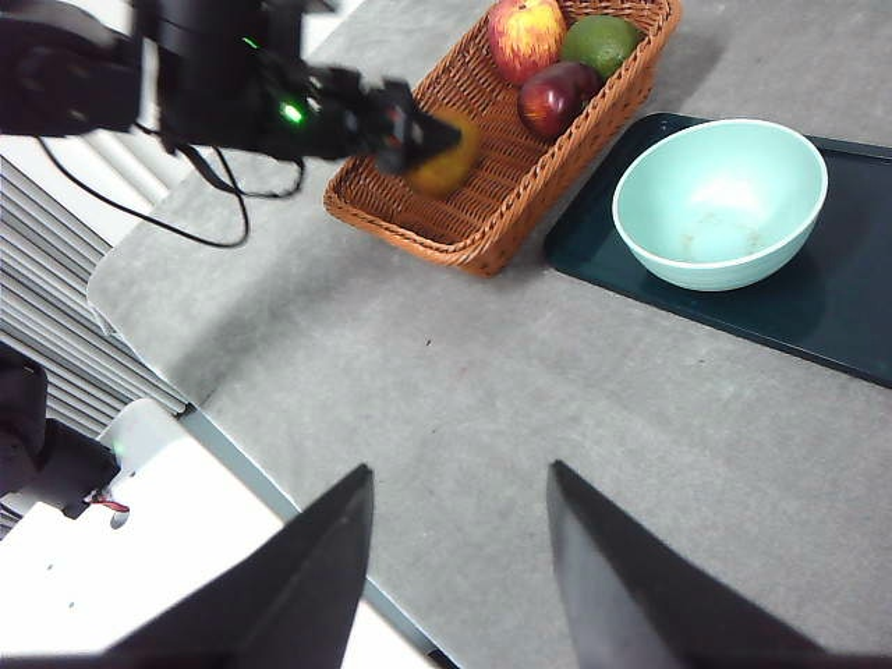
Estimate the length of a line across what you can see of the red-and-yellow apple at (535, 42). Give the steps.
Real span ≈ 6.1 cm
Edge pixels: (489, 42), (560, 42)
Span in pixels = 560 - 489 = 71 px
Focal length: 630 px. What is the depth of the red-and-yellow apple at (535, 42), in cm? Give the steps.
Distance = focal length × real span / span in pixels = 630 × 6.1 / 71 = 54.1 cm
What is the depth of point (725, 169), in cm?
42.1
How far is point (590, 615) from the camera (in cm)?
9.4
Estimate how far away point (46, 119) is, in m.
0.343
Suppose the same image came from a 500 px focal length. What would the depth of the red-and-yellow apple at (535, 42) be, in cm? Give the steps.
Distance = focal length × real span / span in pixels = 500 × 6.1 / 71 = 43.0 cm
